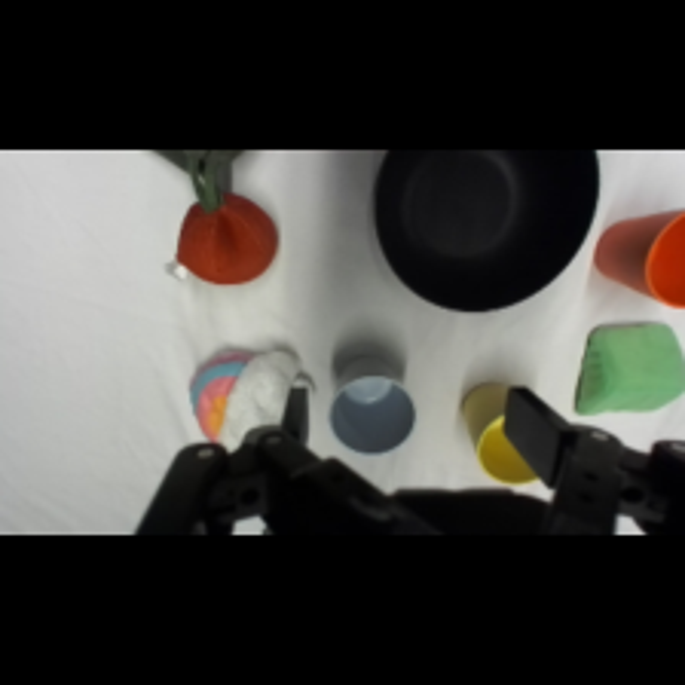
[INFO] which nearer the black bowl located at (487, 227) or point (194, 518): point (194, 518)
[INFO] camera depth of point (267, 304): 0.387 metres
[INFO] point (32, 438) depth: 0.441 metres
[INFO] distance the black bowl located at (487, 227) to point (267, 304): 0.232 metres
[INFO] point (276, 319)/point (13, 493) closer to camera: point (276, 319)
